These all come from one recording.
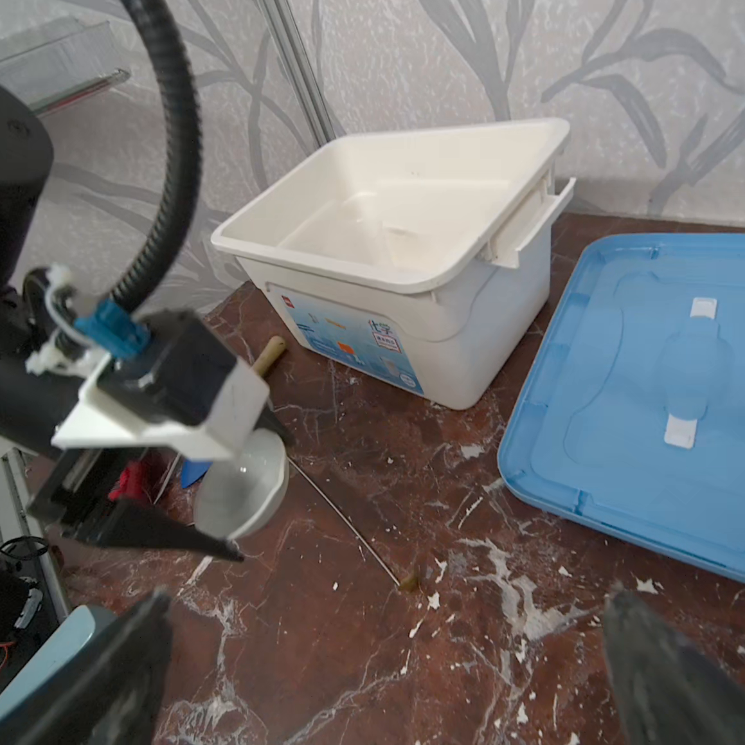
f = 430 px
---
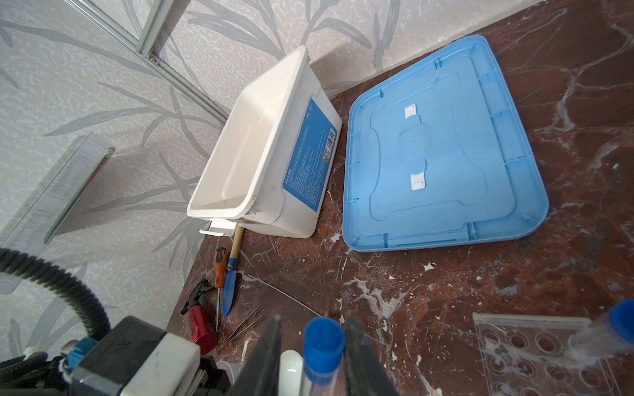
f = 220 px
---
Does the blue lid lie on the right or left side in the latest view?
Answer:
right
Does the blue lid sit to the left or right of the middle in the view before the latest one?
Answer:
right
